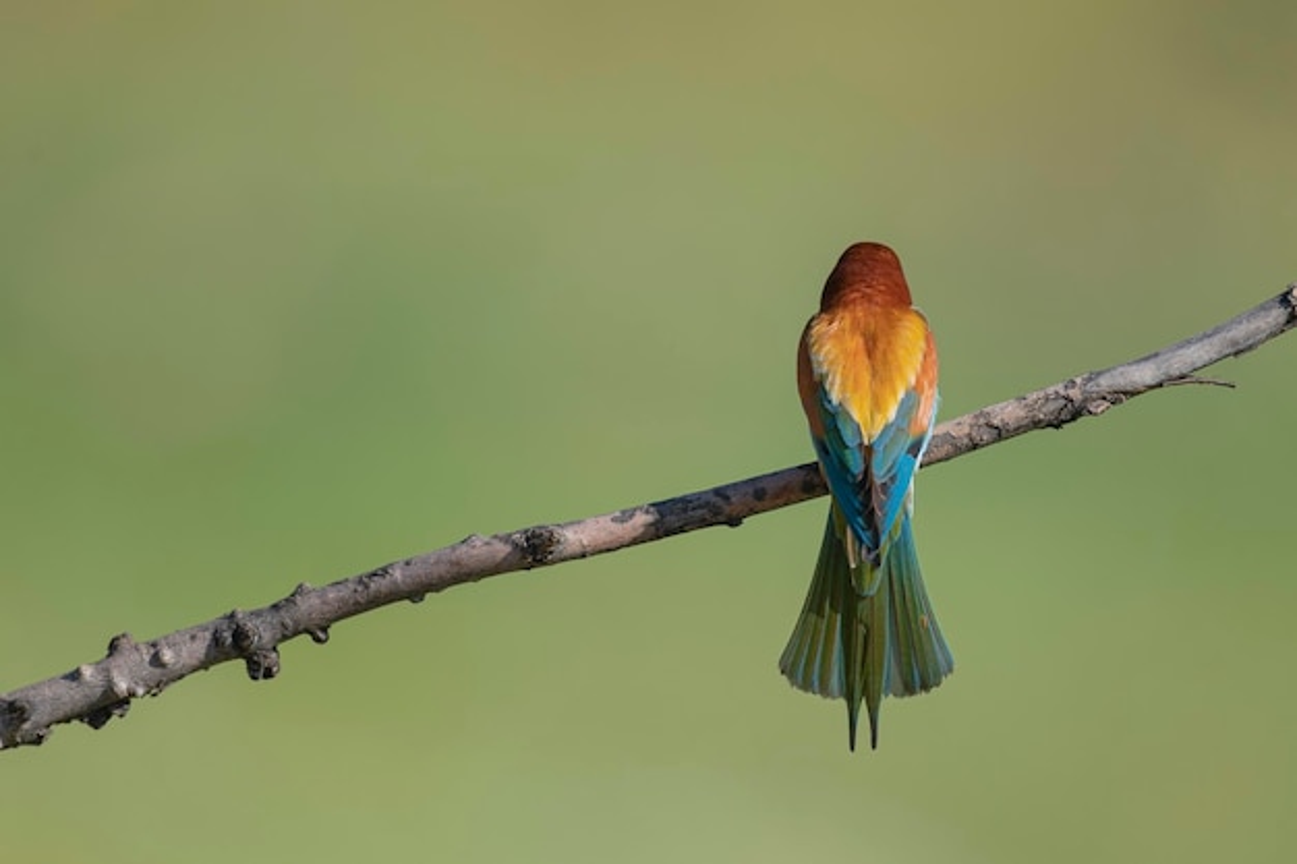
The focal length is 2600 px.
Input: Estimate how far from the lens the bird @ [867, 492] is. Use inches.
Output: 48 in
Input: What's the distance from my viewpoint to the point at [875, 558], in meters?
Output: 1.23 m
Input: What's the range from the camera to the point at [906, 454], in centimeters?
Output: 122 cm
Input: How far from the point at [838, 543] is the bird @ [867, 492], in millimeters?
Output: 44 mm
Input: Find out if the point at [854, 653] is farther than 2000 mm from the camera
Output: No
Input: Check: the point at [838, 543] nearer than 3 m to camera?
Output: Yes
